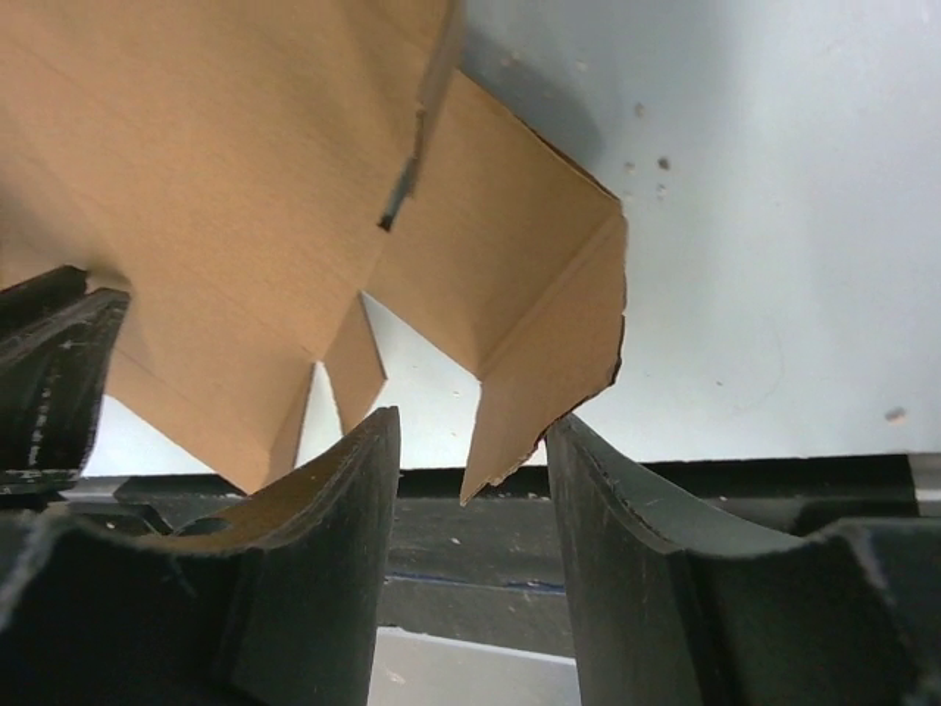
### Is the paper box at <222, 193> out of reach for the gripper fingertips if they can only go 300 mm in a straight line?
no

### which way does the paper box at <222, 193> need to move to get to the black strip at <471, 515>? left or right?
right

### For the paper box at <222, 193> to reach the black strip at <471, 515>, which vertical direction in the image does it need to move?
down

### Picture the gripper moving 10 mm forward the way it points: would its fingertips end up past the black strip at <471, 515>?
no

